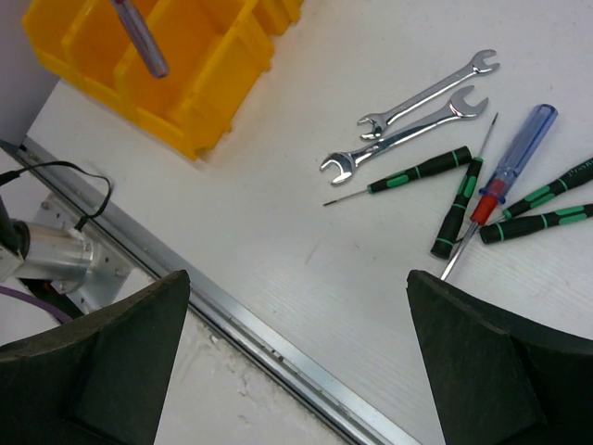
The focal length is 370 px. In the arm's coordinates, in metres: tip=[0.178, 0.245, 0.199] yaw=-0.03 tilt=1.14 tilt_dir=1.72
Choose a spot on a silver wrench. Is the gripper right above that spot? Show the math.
Silver wrench: pixel (476, 67)
Where the gripper would land: (378, 306)
Error right in the picture ~ 0.111 m
Error up in the picture ~ 0.224 m
Picture right, in the arm's axes = (cos(yaw), sin(yaw)) = (cos(-0.03), sin(-0.03)) = (1.000, -0.030)
Picture up, in the arm's axes = (-sin(yaw), cos(yaw)) = (0.030, 1.000)
Move = error right * picture right + error up * picture up = 0.111 * (1.000, -0.030) + 0.224 * (0.030, 1.000) = (0.118, 0.221) m
Goal = tip + move = (0.178, 0.245) + (0.118, 0.221) = (0.296, 0.466) m
Length of the move = sqrt(0.118**2 + 0.221**2) = 0.251 m
Lined up (within 0.02 m)? 0.251 >= 0.02, so no
